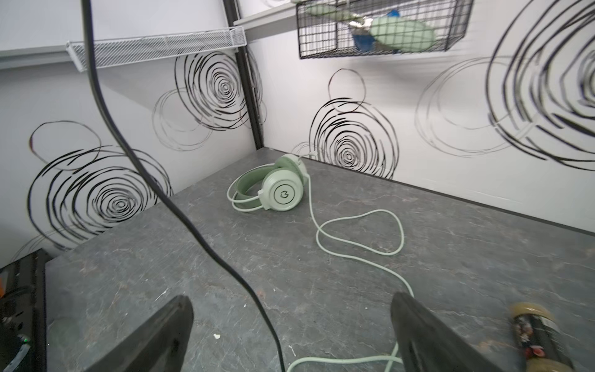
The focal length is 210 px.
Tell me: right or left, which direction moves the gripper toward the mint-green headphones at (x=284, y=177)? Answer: left
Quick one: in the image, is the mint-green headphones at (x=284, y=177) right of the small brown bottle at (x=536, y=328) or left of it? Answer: left
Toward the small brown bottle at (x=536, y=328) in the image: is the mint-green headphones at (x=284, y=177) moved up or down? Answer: down
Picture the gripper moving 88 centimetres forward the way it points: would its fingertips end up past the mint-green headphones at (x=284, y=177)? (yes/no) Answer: yes
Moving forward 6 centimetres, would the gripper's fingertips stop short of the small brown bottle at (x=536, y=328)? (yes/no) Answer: yes
